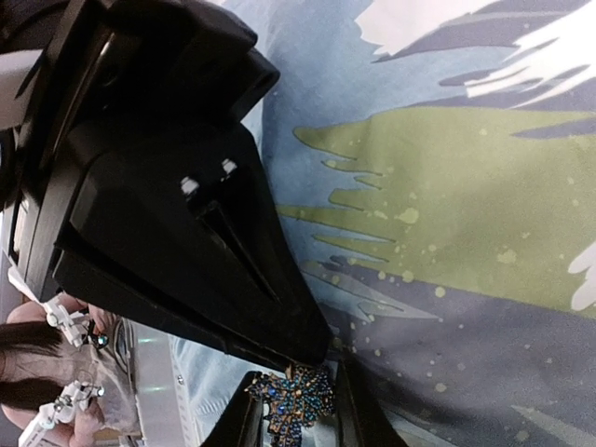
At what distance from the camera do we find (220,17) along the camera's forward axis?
0.069 meters

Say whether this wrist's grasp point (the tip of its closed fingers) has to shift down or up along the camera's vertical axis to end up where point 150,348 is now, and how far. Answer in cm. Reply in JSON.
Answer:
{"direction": "down", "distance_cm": 13.0}

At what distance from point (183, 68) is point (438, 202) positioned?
0.071 metres

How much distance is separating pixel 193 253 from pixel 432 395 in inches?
2.74

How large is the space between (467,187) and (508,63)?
0.114 ft

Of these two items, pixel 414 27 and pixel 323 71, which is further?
pixel 323 71

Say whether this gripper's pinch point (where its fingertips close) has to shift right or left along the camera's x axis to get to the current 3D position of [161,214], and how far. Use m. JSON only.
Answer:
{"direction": "left", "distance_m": 0.027}

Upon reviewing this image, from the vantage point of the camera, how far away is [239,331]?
0.257 feet

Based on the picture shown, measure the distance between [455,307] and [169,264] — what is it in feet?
0.223

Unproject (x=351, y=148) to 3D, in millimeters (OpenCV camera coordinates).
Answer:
(20, -24, 103)

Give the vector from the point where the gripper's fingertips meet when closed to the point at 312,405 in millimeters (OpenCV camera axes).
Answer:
(5, -1, -15)

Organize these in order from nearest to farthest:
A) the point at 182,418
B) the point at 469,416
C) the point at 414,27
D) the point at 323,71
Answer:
the point at 469,416 → the point at 414,27 → the point at 323,71 → the point at 182,418

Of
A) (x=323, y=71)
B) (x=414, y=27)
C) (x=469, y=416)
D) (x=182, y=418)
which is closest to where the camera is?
(x=469, y=416)

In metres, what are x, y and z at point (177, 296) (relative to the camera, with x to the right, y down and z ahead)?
(-0.026, 0.018, 0.070)

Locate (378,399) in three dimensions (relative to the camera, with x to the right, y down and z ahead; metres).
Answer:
(0.026, 0.053, 0.083)

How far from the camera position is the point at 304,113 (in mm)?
125

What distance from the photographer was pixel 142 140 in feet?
0.206

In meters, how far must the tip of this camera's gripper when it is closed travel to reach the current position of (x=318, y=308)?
0.026

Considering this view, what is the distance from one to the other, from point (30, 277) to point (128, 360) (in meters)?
0.618

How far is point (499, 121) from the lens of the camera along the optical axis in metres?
0.065

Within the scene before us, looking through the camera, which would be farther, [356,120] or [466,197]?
[356,120]

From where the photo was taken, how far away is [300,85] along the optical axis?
0.422 feet

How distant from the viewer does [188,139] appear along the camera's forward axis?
79 mm

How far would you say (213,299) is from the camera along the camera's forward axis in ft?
0.234

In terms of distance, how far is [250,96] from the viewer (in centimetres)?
9.4

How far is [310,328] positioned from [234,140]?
62 millimetres

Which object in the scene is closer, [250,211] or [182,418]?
[250,211]
